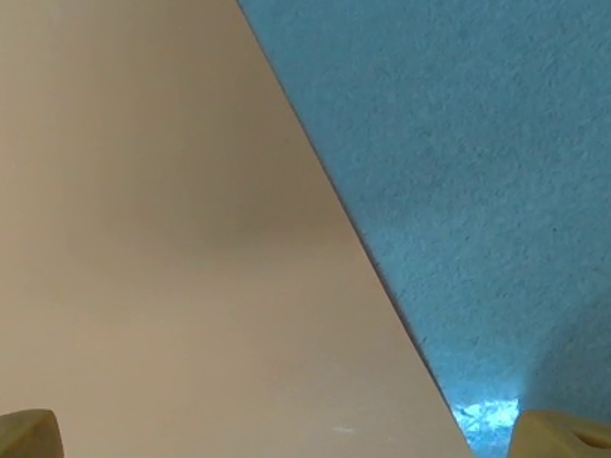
<question>quick check: the point at (228, 415) or the point at (497, 264) closer to cam? Return JSON.</question>
<answer>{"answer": "point at (497, 264)"}</answer>
<question>quick check: the point at (147, 57) or the point at (604, 27) closer to cam? Return JSON.</question>
<answer>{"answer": "point at (604, 27)"}</answer>
<question>Based on this photo, what's the distance between the point at (604, 27) and the point at (345, 430) (inches)? Return JSON.</question>
<answer>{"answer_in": 3.3}</answer>
